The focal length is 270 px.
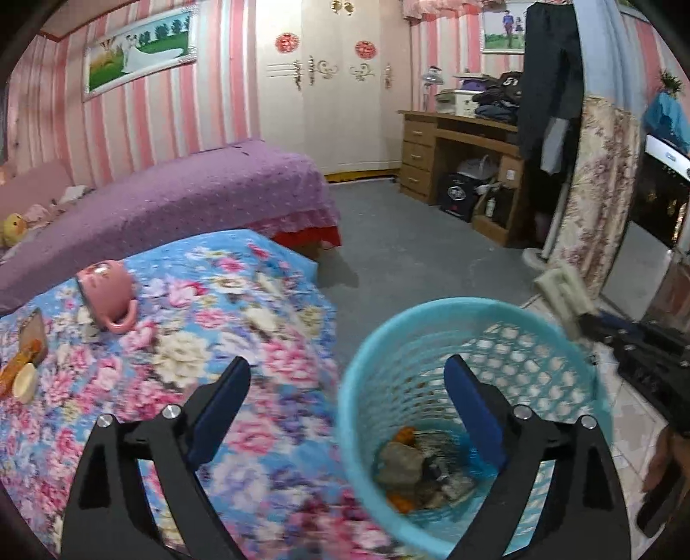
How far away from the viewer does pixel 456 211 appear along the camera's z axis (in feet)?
5.802

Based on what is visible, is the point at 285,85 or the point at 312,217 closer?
the point at 312,217

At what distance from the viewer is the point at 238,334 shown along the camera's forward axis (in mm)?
225

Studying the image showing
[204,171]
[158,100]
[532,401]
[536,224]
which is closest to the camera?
[532,401]

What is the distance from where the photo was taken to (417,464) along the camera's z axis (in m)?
0.281

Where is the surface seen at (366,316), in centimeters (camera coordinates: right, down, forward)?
(7.6, 12.5, 97.6)

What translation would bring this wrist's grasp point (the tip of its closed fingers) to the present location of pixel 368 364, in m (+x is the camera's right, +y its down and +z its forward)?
(0.018, 0.030, 0.074)

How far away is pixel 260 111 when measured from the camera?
5.886 feet

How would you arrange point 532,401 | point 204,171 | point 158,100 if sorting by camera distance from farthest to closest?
point 158,100, point 204,171, point 532,401

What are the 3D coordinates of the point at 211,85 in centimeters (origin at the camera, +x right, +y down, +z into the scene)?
(-135.5, -199.4, 186.7)

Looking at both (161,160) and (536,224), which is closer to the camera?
(536,224)

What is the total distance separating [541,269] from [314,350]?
1434 mm

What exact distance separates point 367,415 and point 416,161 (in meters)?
2.092

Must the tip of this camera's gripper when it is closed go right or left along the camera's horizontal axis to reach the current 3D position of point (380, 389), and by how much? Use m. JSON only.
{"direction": "right", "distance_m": 0.034}

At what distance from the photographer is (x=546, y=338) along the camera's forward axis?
0.223 metres

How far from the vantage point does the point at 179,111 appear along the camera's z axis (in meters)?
1.861

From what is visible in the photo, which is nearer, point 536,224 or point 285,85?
point 536,224

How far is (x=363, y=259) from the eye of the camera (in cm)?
131.3

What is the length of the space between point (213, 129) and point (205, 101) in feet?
1.127

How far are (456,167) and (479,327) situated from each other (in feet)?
6.476

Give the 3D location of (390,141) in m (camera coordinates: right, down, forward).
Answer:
(0.466, -1.468, 2.446)

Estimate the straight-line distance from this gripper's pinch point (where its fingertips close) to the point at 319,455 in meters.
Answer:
0.080

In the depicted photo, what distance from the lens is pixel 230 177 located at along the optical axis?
33.61 inches

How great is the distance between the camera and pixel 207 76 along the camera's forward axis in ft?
5.865

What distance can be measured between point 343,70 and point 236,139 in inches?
50.85

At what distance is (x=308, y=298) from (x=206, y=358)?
0.651 feet

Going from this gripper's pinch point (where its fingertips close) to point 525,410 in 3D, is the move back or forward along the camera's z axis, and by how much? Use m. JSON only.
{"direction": "back", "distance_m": 0.068}
